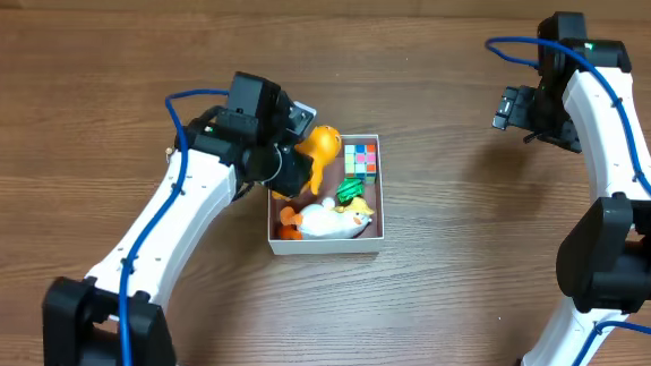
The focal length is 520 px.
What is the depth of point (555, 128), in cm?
76.9
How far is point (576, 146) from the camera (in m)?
0.788
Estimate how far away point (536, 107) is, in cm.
73.6
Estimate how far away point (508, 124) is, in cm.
79.0
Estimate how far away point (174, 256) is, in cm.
46.6
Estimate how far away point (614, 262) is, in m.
0.509
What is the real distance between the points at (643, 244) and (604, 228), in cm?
8.9
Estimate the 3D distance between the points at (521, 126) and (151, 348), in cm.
60.5
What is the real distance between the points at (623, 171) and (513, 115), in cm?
29.5
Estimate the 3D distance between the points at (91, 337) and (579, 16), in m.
0.681
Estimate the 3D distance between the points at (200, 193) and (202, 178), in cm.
1.8
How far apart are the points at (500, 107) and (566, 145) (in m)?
0.116
